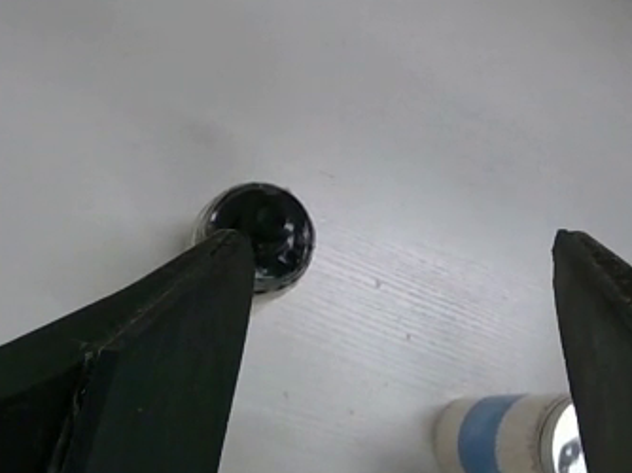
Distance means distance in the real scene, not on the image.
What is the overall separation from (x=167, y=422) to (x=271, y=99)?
426 mm

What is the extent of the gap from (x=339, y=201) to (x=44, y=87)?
0.654ft

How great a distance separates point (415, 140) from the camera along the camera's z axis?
0.535 metres

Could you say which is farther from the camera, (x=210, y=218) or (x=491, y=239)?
(x=491, y=239)

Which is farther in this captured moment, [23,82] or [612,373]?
[23,82]

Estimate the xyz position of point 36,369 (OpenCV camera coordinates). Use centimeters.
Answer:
(-2.9, 1.4, 8.5)

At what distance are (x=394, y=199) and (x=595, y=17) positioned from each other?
258mm

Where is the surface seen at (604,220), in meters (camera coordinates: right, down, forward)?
(0.227, -0.012, 0.560)

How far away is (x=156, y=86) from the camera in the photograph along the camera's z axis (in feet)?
1.640

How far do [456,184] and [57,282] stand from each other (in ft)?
0.885

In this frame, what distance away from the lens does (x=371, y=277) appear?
50.7cm

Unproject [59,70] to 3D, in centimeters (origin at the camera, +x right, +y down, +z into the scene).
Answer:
(-16.0, -10.6, 48.8)

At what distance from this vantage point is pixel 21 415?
0.238ft

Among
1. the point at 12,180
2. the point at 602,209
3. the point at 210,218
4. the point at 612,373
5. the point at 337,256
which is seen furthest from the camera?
the point at 602,209

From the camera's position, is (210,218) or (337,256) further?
(337,256)

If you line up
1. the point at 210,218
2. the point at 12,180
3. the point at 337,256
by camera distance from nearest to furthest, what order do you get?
the point at 210,218, the point at 12,180, the point at 337,256

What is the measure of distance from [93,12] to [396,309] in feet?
0.921

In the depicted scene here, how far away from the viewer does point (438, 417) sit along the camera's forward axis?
49.7 cm

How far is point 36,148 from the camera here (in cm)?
47.5

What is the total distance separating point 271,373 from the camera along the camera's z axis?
18.87 inches

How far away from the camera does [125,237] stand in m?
0.476

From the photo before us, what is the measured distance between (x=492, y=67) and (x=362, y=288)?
0.208 metres

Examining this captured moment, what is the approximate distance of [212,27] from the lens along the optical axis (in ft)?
1.698
